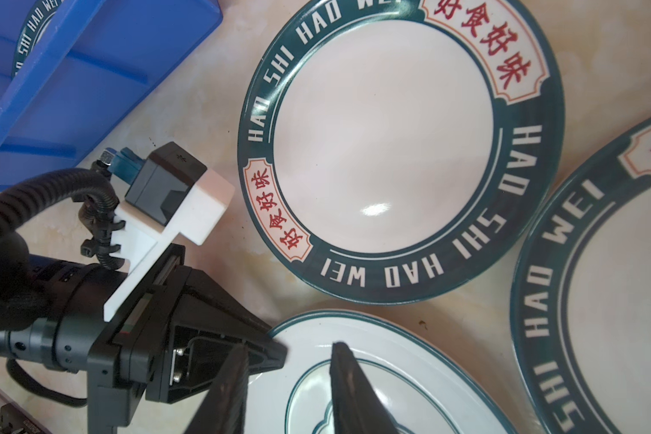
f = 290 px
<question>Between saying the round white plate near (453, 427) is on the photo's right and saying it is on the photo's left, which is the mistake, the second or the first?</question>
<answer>the second</answer>
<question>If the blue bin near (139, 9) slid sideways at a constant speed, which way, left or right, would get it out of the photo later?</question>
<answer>right</answer>
